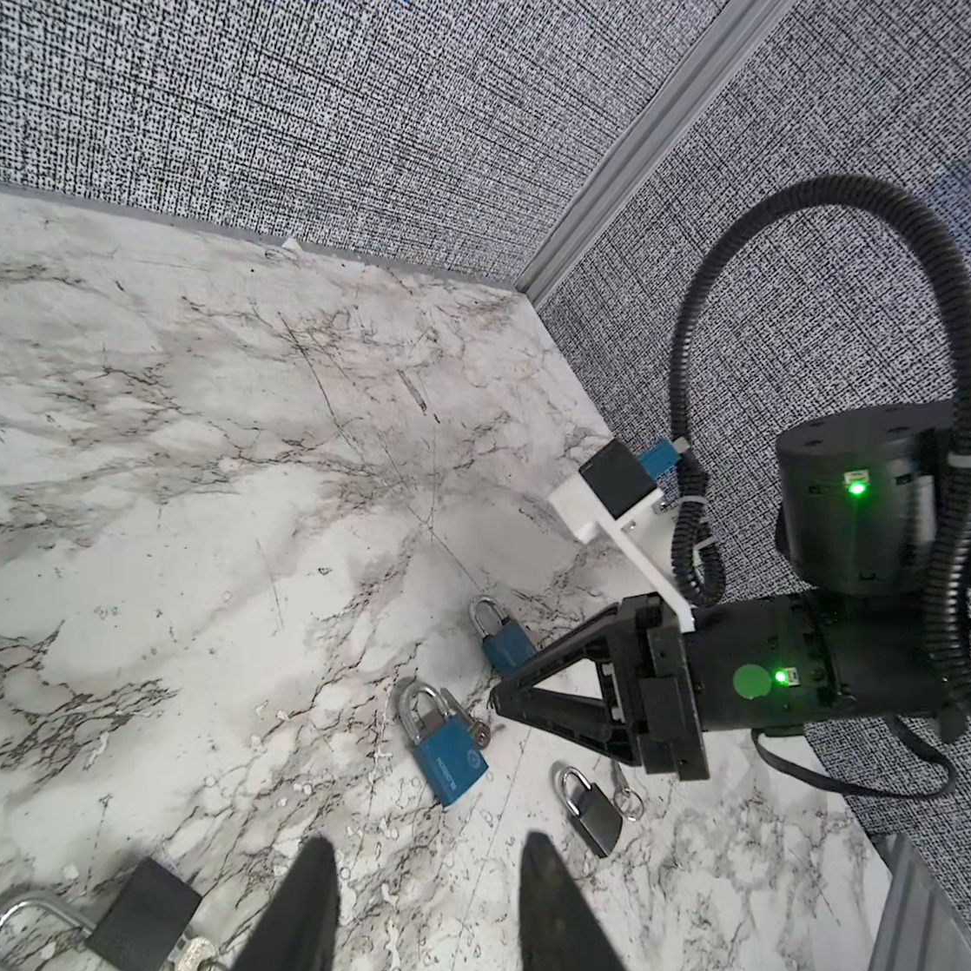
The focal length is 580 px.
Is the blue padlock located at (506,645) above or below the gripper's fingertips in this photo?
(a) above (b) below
a
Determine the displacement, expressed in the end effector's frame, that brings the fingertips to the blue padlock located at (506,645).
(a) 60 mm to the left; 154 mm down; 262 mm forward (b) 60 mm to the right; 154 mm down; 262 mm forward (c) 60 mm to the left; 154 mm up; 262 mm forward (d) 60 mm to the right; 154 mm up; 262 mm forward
b
